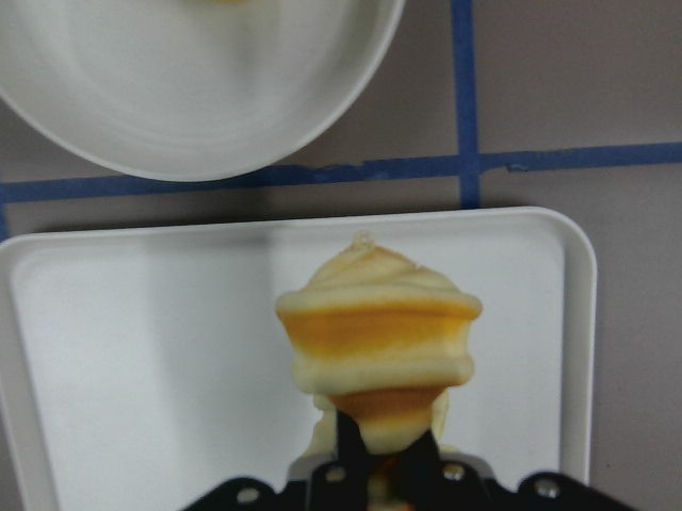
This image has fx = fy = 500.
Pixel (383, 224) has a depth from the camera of ten inches.
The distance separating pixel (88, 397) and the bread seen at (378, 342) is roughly eight inches.
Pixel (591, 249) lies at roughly nine inches from the camera.
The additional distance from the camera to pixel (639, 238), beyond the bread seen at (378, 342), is four inches.
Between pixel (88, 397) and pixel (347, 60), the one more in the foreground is pixel (347, 60).
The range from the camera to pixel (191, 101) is nine inches.
